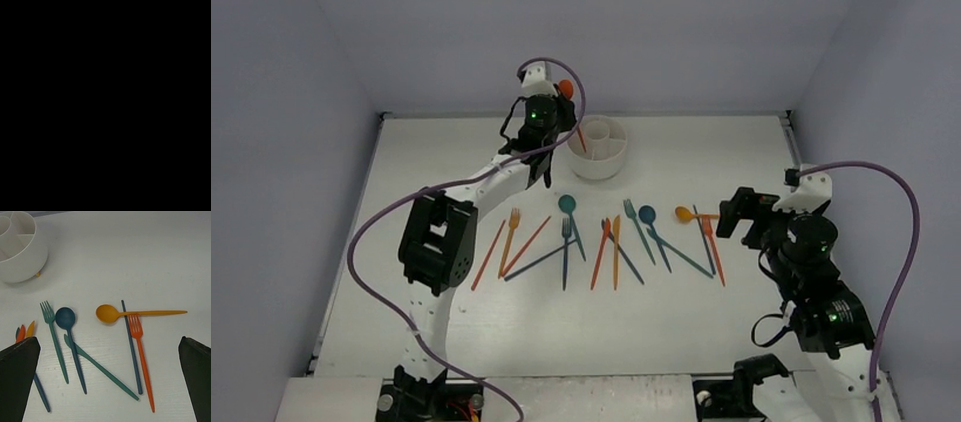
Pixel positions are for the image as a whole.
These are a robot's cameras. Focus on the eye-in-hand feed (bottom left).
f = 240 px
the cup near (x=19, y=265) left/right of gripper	Left.
